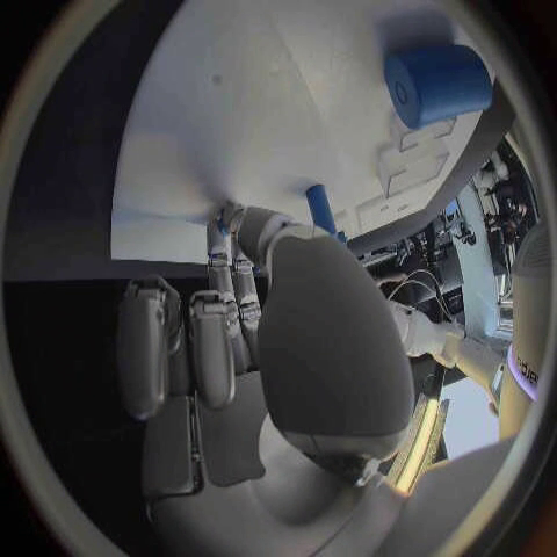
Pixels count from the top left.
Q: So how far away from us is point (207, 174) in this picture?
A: The depth is 8.1 cm.
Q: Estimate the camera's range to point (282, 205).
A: Maybe 14.1 cm.
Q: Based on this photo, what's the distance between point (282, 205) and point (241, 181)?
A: The distance is about 5.3 cm.
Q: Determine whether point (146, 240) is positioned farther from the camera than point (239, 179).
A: Yep.
